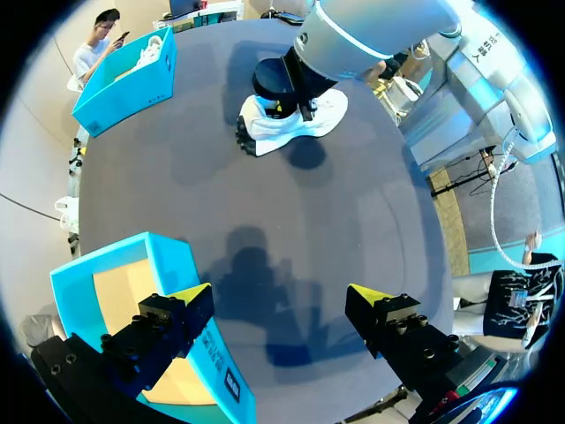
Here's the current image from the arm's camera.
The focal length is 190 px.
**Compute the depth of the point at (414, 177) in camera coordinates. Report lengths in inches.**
16.9

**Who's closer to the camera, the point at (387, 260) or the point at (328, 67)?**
point at (328, 67)

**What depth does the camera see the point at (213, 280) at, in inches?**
12.0

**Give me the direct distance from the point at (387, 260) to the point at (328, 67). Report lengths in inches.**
15.1

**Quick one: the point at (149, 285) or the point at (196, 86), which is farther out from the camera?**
point at (196, 86)

